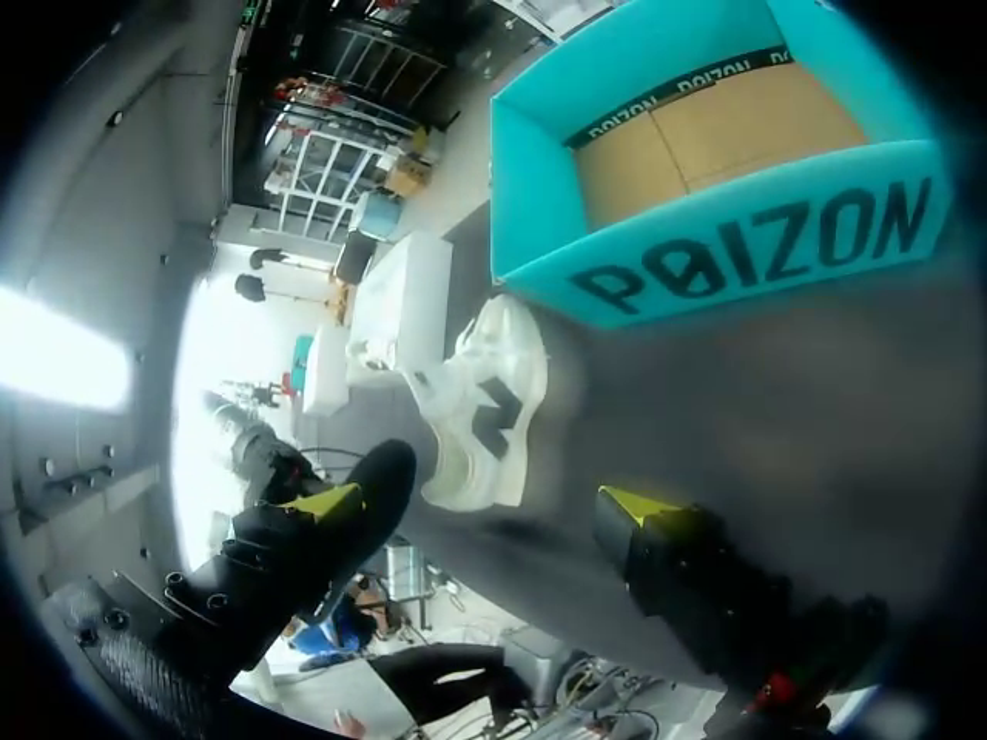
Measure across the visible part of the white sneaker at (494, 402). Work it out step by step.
Real span ≈ 14.8 cm
Edge pixels: (422, 413), (543, 395)
Span in the image = √((543 − 422)² + (413 − 395)²) = 122 px
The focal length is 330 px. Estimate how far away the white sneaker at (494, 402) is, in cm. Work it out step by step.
Distance from the camera = focal length × real span / span in the image = 330 × 14.8 / 122 = 40.0 cm
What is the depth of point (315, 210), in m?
4.097
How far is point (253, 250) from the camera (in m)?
3.848
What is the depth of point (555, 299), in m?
0.267
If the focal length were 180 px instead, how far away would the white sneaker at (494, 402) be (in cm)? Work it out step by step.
Distance from the camera = focal length × real span / span in the image = 180 × 14.8 / 122 = 21.8 cm
